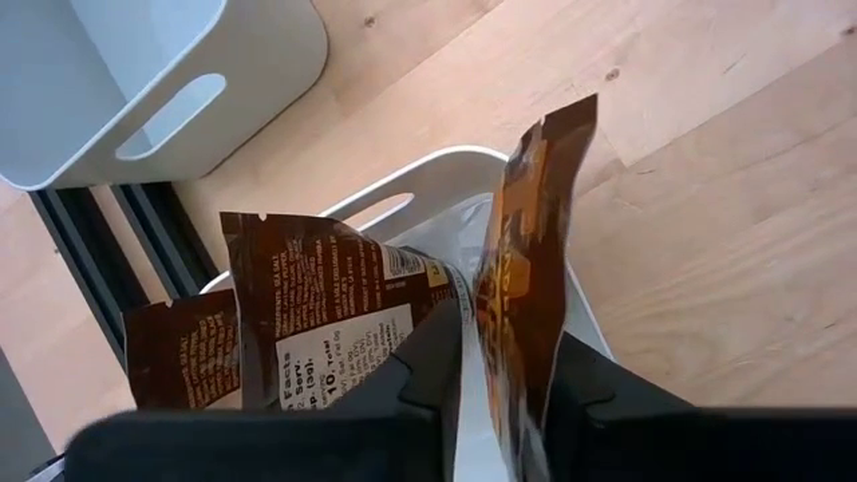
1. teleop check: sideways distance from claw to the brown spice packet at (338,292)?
Measured sideways from the fingers, the position of the brown spice packet at (338,292) is 39mm left.
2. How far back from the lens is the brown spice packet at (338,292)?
Seen from the camera, the brown spice packet at (338,292) lies at a depth of 134mm.
